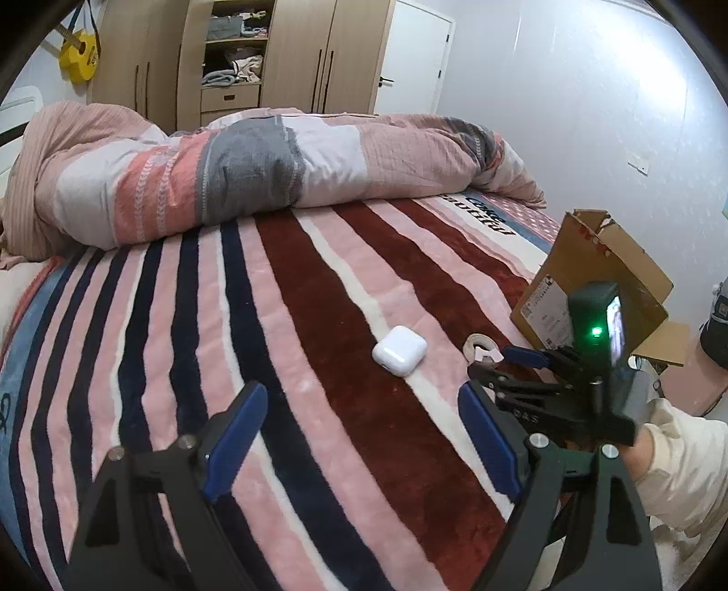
> the striped bed blanket at (x=319, y=346) further from lens than the point at (x=420, y=99)
no
> closest to cam between the point at (x=549, y=364) and the point at (x=204, y=117)?
the point at (x=549, y=364)
> I need the actual distance from the striped bed blanket at (x=319, y=346) to the point at (x=209, y=214), not the on-screen one.
32.5 cm
